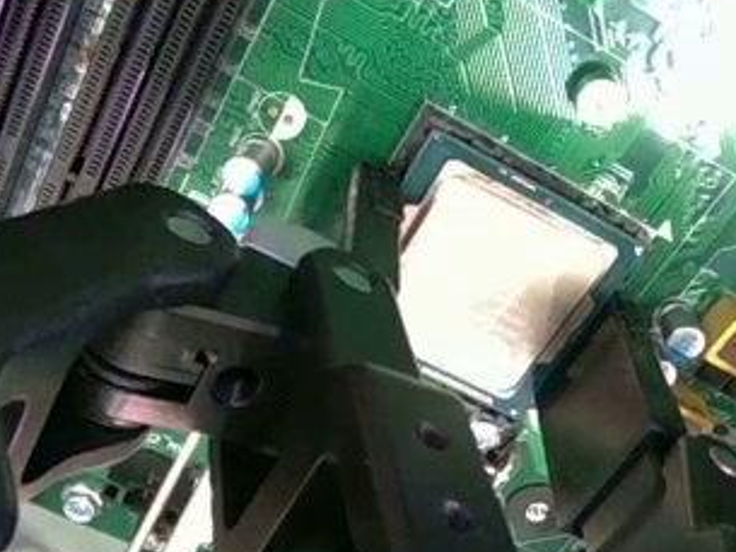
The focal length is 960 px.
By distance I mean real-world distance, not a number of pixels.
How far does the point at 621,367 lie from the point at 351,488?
70 millimetres

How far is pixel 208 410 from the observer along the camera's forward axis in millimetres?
110

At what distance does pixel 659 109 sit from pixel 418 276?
0.044 meters

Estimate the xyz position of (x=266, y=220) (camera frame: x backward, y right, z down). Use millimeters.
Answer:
(-154, -16, -9)

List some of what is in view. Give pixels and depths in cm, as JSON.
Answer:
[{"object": "cpu", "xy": [495, 268], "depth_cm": 15.1}]

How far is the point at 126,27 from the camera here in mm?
140

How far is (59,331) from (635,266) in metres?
0.097

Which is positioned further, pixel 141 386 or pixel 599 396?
pixel 599 396

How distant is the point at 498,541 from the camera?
0.261 feet

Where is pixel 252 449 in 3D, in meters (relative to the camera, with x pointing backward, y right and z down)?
(-0.113, -0.014, 0.021)

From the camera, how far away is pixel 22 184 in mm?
152

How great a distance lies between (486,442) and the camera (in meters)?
0.170

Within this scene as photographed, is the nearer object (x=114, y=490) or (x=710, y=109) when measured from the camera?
(x=710, y=109)

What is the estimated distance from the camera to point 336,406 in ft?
0.300

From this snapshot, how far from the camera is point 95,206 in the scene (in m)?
0.106

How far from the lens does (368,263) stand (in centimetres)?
12.0

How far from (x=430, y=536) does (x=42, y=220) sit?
0.052 meters

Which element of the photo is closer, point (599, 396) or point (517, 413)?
point (599, 396)
